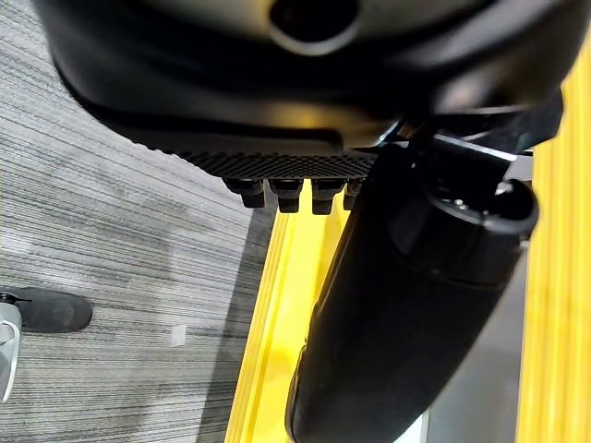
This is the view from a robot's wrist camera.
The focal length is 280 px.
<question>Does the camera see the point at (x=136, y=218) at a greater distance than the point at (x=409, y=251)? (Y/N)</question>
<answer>Y</answer>
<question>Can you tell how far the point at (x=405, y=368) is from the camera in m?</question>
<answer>0.081 m</answer>
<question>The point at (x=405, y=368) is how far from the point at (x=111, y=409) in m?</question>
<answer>0.633 m</answer>
